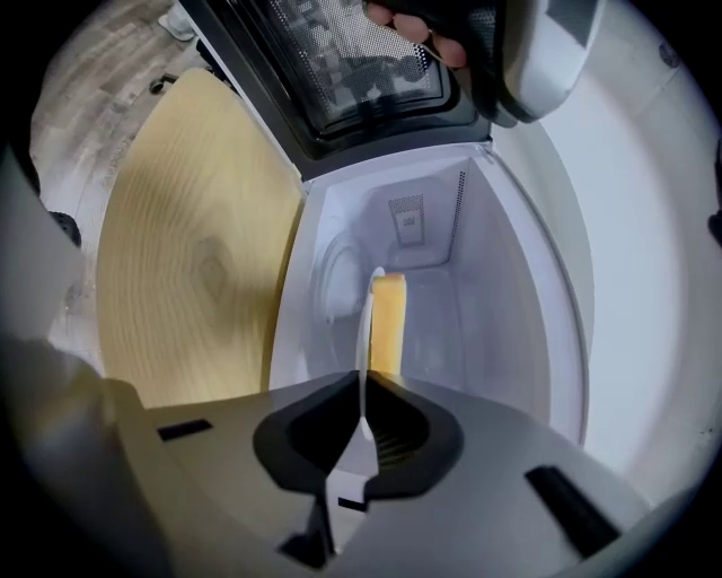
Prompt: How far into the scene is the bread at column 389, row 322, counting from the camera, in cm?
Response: 11.4

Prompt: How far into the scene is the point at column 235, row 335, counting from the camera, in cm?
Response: 12.3

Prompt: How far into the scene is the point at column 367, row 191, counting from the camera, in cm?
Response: 21.4

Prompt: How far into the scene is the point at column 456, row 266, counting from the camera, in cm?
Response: 35.8

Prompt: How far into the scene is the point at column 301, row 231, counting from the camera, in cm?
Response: 19.0

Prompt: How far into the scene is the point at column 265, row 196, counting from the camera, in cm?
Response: 15.9

